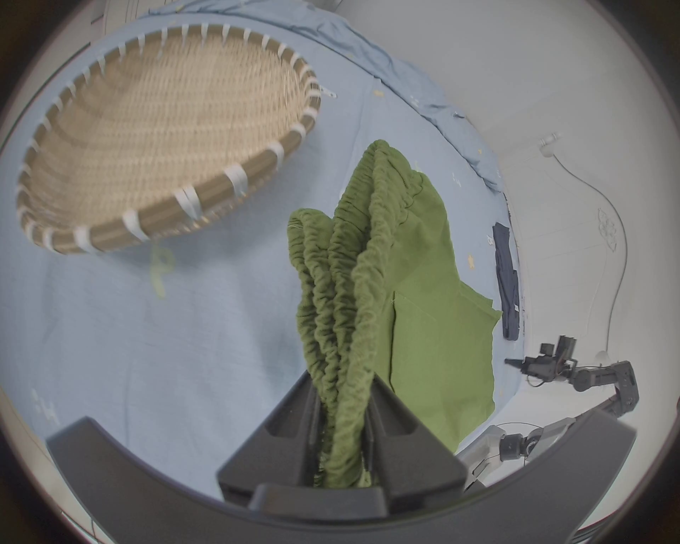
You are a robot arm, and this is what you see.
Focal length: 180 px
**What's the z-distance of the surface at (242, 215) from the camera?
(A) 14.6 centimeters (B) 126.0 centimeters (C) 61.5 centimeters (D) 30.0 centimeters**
A

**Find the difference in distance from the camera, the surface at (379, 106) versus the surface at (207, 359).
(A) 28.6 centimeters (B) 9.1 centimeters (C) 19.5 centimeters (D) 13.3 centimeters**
C

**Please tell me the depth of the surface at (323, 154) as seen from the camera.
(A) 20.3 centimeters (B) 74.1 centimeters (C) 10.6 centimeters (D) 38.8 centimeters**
A

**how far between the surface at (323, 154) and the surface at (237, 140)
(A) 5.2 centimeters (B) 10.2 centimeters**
B

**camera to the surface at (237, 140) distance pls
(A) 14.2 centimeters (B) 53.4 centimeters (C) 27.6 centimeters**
A

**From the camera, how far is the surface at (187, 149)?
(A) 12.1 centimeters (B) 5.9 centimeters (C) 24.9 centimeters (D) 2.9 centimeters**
A

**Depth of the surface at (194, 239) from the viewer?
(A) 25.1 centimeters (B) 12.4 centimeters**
B

